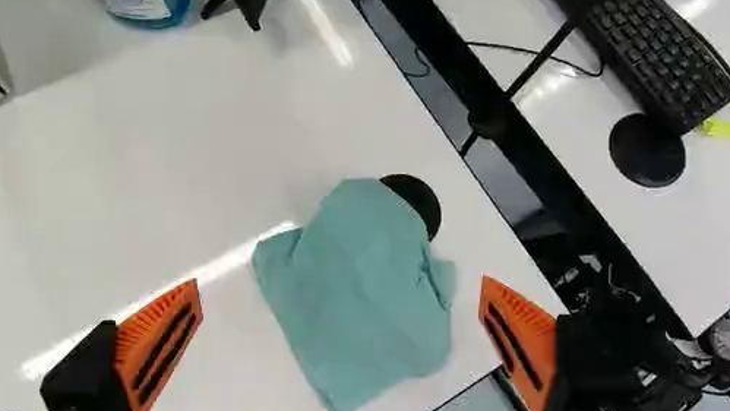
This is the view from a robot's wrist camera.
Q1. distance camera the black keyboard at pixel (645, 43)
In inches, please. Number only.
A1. 15.8

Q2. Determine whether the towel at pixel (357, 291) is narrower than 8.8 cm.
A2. No

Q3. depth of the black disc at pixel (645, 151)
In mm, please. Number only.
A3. 401

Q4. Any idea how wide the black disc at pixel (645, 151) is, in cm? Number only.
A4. 9.1

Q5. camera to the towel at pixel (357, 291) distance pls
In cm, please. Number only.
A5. 34.0

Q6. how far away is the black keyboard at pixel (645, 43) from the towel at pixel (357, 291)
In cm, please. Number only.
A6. 44.1

